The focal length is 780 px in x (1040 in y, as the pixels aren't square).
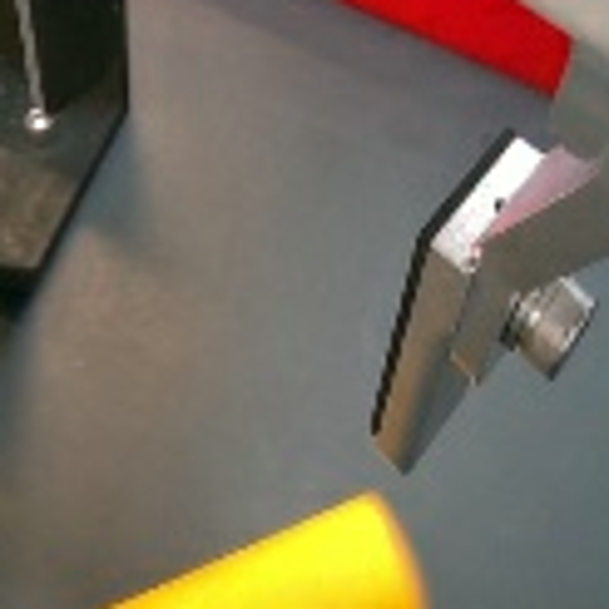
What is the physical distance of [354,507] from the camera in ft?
0.689

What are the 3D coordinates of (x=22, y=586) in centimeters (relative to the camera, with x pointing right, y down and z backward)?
(-7.9, 5.9, -20.5)

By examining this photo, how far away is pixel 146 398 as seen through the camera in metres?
0.240

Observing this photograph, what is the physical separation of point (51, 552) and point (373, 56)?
20.6cm

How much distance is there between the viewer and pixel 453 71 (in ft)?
1.107

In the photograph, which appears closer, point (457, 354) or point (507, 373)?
point (457, 354)

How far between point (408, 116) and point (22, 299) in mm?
161

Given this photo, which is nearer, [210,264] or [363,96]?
[210,264]

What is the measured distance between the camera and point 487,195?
117 millimetres

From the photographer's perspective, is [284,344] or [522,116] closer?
[284,344]

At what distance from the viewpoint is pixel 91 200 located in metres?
0.276

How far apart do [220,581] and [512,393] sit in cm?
11.6

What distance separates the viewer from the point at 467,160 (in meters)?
0.313

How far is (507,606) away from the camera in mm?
226

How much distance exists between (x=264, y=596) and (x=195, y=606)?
0.057ft

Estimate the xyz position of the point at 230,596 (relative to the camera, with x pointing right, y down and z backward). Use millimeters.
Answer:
(-19, 55, -189)

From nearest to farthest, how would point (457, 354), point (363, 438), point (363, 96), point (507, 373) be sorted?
point (457, 354) → point (363, 438) → point (507, 373) → point (363, 96)

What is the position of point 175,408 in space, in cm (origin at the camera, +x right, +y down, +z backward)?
(-4.1, 2.5, -24.0)

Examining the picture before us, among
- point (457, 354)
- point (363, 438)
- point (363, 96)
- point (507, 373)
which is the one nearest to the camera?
point (457, 354)

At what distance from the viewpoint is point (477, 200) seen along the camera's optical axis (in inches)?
4.59

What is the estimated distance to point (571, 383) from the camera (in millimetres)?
267

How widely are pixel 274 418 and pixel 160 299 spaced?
51 mm

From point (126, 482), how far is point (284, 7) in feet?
0.613
